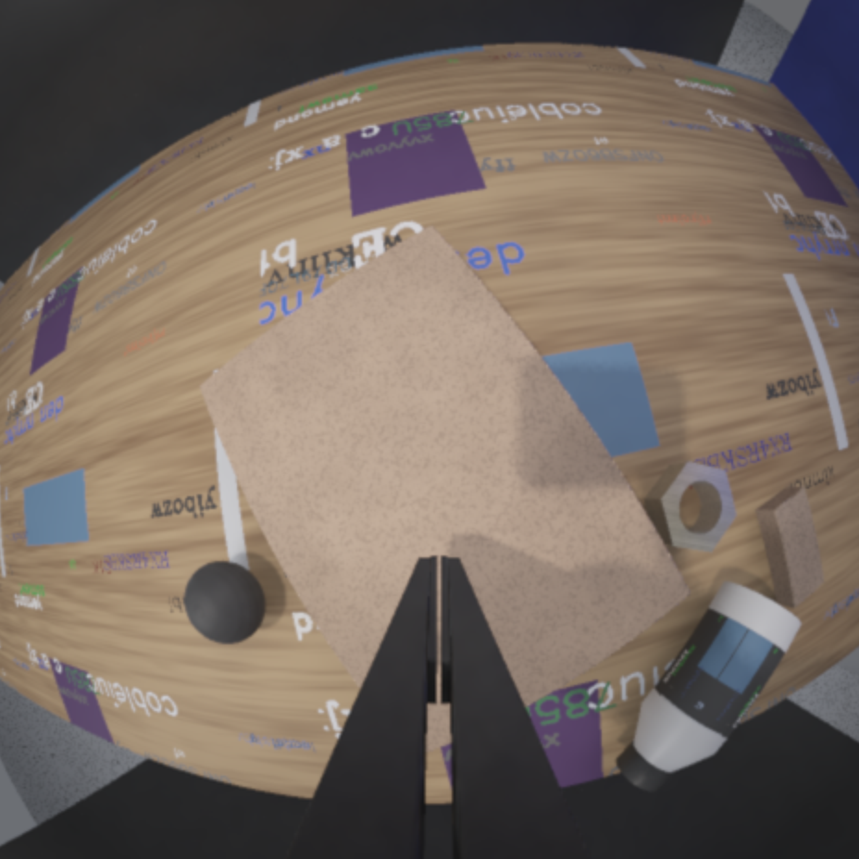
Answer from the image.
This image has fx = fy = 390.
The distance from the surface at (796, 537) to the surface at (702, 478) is 3 inches.
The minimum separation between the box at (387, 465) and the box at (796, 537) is 3 inches.
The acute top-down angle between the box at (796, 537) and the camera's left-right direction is 69°.
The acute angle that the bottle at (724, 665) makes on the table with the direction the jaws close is 56°.
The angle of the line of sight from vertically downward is 12°.
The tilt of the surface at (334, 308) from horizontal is 0°.
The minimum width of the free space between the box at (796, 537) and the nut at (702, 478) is 1 inch.
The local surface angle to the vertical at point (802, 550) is 90°.
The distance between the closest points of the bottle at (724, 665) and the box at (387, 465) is 1 inch.
